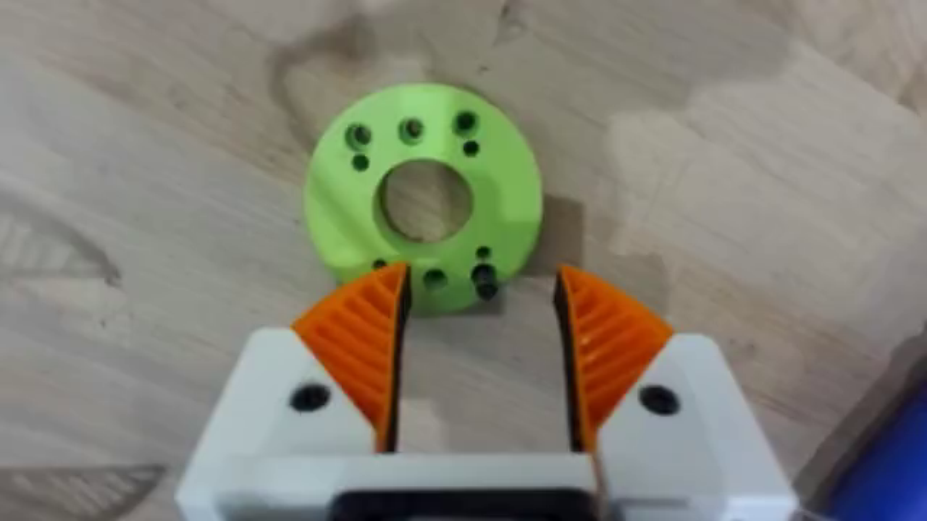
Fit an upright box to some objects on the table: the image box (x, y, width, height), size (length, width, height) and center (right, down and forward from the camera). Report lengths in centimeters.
- green ring: [304, 84, 239, 230]; [8.4, 7.9, 2.2]; [-1.3, -2.5, 19.9] cm

